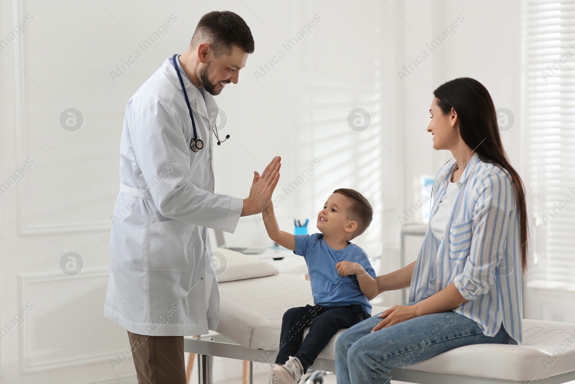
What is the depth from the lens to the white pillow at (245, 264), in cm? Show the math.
Opposite edges: (217, 278), (278, 270)
Real size parallel to the image plane ≈ 24.2 cm
Size in the image = √((278 - 217)² + (278 - 270)²) = 62 px
Focal length ≈ 1430 px
Distance from the camera = focal length × real size / size in the image = 1430 × 24.2 / 62 = 558.2 cm
